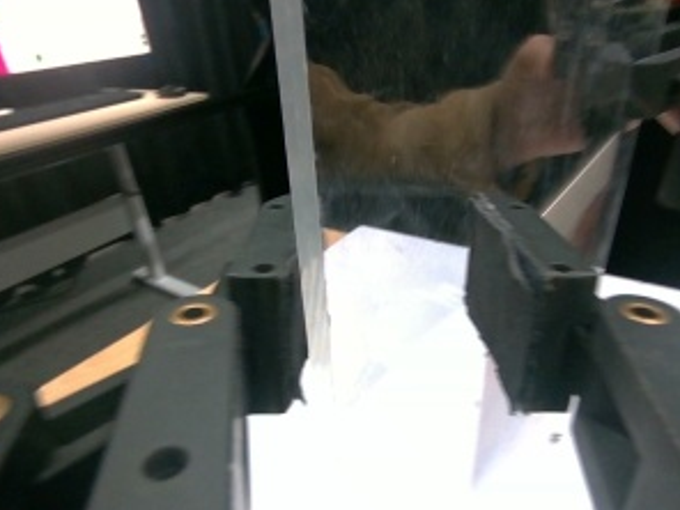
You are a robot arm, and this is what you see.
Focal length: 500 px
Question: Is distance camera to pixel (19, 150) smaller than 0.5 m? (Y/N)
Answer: N

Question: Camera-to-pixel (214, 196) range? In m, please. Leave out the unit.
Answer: 2.84

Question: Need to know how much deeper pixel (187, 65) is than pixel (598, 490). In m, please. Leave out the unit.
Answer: 2.09

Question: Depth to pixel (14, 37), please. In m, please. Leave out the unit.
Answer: 1.52

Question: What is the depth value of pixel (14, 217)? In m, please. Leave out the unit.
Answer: 1.91

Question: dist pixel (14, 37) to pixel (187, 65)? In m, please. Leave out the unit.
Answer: 0.74

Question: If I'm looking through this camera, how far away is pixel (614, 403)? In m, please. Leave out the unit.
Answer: 0.07

